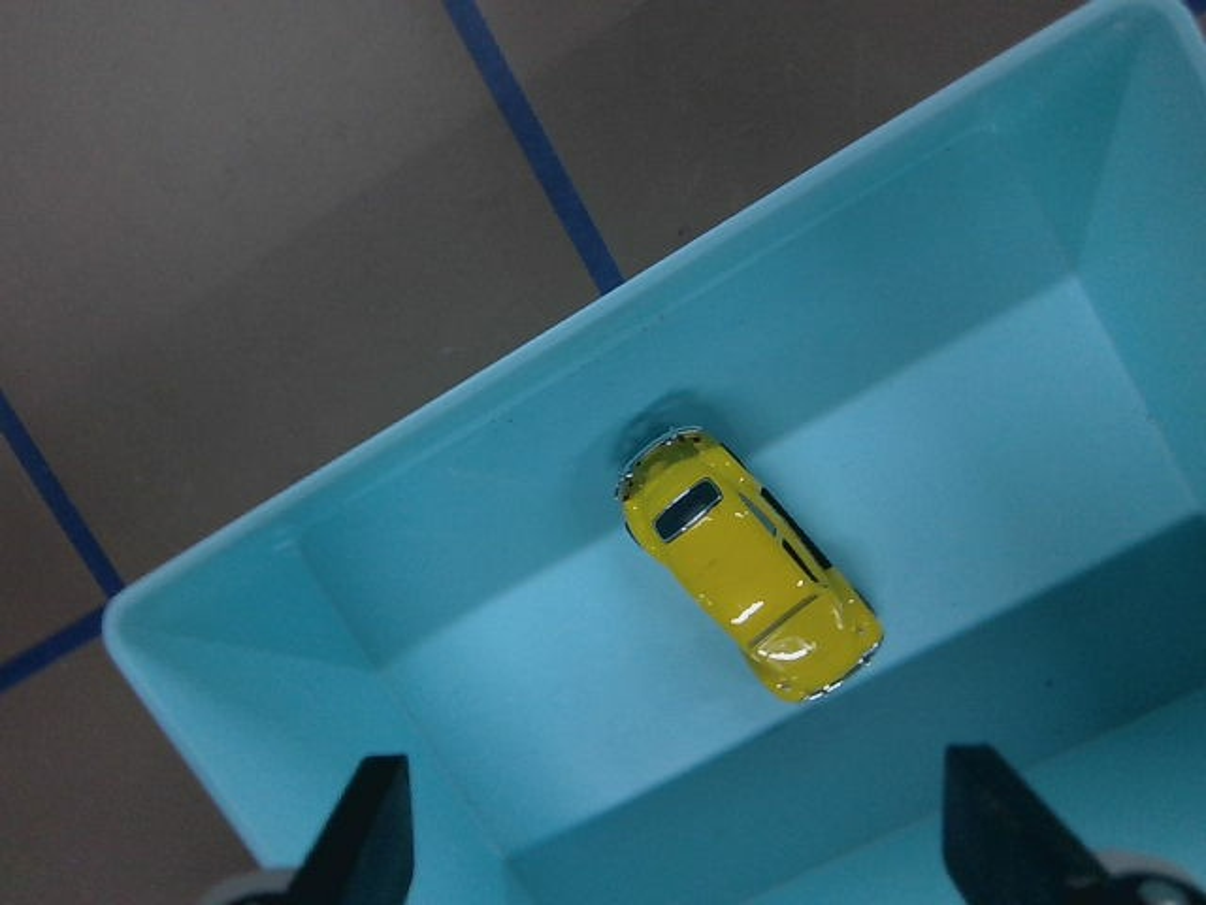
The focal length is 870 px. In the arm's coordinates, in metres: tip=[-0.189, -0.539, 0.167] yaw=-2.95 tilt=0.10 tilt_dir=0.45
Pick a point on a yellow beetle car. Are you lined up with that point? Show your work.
Yellow beetle car: at (701, 513)
Spot straight below the gripper: (682, 580)
Offset right in the picture ~ 0.007 m
Offset up in the picture ~ 0.023 m
Picture right, in the arm's axes = (cos(yaw), sin(yaw)) = (cos(-2.95), sin(-2.95)) = (-0.982, -0.190)
Picture up, in the arm's axes = (-sin(yaw), cos(yaw)) = (0.190, -0.982)
Move = offset right * picture right + offset up * picture up = 0.007 * (-0.982, -0.190) + 0.023 * (0.190, -0.982) = (-0.003, -0.024) m
New position = tip + move = (-0.189, -0.539) + (-0.003, -0.024) = (-0.192, -0.563) m
Distance to move = sqrt((-0.003)**2 + (-0.024)**2) = 0.024 m
Lined up (within 0.02 m)? 0.024 >= 0.02, so no
